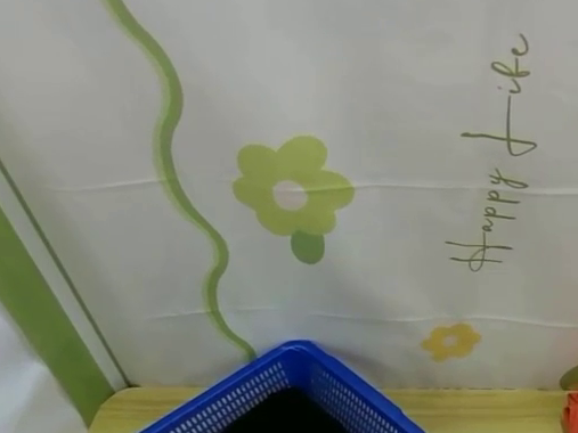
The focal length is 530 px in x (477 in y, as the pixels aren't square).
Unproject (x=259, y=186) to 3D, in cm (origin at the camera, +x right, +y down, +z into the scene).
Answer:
(-2.7, -3.2, 54.7)

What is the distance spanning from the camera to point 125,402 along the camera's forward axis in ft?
2.708

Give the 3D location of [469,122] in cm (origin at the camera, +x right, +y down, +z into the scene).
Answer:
(16.0, -9.3, 46.8)

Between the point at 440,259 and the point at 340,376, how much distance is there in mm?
226

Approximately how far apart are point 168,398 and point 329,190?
525mm

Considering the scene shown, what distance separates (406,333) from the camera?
2.195 feet

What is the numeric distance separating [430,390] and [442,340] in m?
0.127

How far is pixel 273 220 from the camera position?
57.3 centimetres

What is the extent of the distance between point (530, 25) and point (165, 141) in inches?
13.56

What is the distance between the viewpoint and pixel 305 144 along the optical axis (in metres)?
0.508

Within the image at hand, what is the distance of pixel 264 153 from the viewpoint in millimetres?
514

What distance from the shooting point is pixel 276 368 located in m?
0.714

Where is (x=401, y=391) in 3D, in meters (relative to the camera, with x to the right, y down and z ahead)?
(0.170, 0.293, 0.758)

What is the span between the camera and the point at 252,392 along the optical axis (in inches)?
27.44

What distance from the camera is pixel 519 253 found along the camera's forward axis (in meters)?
0.556

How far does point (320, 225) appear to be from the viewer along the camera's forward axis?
1.856ft
